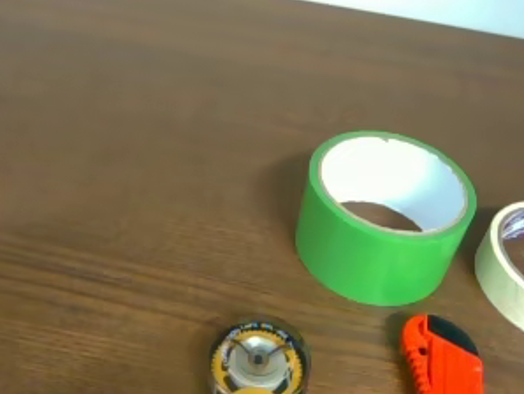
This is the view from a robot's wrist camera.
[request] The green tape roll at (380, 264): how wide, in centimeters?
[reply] approximately 8.0 cm
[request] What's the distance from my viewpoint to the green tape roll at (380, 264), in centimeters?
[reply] approximately 28.1 cm
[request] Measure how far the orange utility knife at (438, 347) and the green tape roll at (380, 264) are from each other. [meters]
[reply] approximately 0.047 m
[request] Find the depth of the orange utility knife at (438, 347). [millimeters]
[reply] approximately 267 mm
